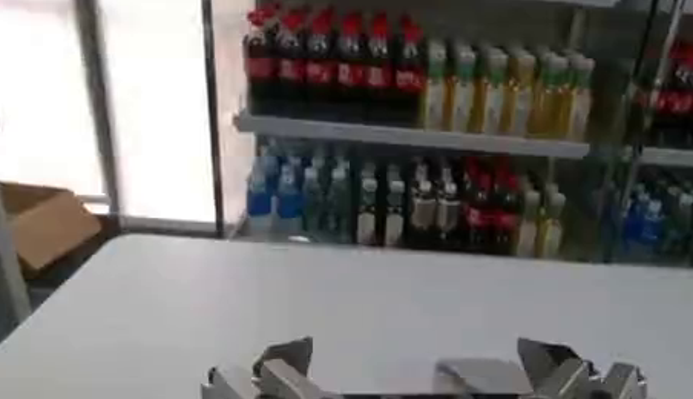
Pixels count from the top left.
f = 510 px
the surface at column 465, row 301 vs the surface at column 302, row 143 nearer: surface at column 465, row 301
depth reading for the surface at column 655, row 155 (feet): 4
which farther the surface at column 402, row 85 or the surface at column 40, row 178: surface at column 40, row 178
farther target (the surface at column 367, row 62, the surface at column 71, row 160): surface at column 71, row 160
